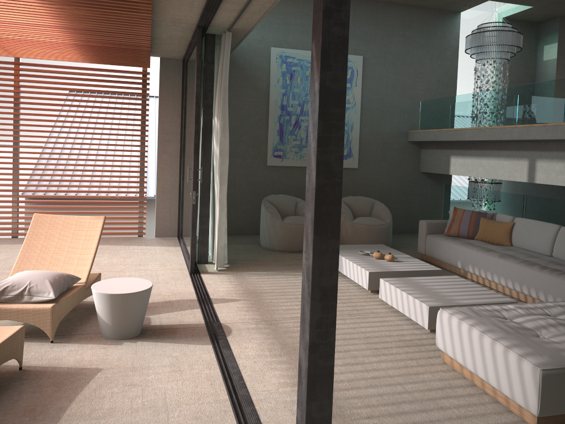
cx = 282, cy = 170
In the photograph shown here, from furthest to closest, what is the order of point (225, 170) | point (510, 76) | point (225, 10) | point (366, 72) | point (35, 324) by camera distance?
point (510, 76) > point (366, 72) > point (225, 170) > point (225, 10) > point (35, 324)

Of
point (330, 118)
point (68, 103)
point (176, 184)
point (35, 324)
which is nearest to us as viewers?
point (330, 118)

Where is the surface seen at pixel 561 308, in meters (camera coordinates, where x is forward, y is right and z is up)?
(3.67, 2.10, -1.03)

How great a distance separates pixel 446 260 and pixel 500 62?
447 cm

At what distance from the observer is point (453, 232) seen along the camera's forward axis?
22.0 feet

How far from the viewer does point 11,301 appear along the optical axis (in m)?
3.76

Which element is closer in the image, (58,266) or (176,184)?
(58,266)

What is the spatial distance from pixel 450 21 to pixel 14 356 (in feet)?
29.4

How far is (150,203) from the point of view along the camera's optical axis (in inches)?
437

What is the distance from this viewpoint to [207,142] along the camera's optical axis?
6.24 metres

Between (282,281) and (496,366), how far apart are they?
2947 mm

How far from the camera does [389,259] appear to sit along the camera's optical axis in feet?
18.8

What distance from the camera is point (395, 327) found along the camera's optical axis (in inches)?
169

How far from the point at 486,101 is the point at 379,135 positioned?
2.15m

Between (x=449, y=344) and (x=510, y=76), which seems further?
(x=510, y=76)

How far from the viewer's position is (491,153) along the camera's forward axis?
7436mm

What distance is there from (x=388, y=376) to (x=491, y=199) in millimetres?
5619

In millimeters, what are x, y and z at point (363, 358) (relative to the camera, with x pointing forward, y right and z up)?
(3607, 598, -1386)

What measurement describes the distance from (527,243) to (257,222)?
14.1 feet

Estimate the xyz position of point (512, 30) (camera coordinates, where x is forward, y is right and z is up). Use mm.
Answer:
(8894, 4202, 2560)

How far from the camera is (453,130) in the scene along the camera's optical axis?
25.9 ft

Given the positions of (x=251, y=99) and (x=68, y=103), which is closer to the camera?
(x=251, y=99)

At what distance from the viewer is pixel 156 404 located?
2.89 metres
